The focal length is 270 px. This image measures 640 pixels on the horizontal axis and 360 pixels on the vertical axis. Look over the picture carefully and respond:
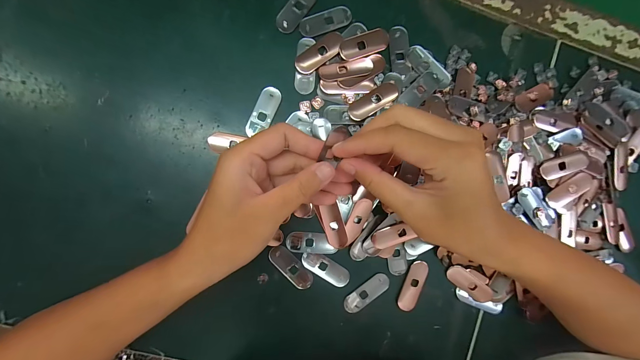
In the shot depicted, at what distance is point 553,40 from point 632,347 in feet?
0.932

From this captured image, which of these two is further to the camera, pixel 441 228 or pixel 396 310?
pixel 396 310

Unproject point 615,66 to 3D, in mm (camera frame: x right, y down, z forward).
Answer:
(306, -117, 282)

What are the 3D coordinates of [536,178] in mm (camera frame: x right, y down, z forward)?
(215, -1, 269)

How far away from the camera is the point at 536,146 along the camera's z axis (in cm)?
26.8

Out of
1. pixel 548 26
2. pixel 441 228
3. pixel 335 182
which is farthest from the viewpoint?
pixel 548 26

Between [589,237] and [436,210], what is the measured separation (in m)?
0.241

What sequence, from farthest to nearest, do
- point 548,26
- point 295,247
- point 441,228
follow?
point 548,26 → point 295,247 → point 441,228

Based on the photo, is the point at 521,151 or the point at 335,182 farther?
the point at 521,151

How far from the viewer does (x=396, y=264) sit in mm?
265

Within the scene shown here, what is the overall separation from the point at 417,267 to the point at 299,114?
188 millimetres

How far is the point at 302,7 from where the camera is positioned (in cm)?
25.1

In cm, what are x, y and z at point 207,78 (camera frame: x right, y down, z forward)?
(-26.4, -23.9, 63.9)

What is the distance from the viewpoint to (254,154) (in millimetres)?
177

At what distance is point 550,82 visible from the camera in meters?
0.278

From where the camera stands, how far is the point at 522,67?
10.82 inches

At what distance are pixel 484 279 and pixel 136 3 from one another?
0.692 meters

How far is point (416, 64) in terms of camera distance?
25.8 cm

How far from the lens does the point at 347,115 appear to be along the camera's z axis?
10.04 inches

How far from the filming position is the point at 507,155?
0.261 m

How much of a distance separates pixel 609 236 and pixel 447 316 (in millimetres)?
195

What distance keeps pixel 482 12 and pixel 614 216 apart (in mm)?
255

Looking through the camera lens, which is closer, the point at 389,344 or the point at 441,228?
the point at 441,228
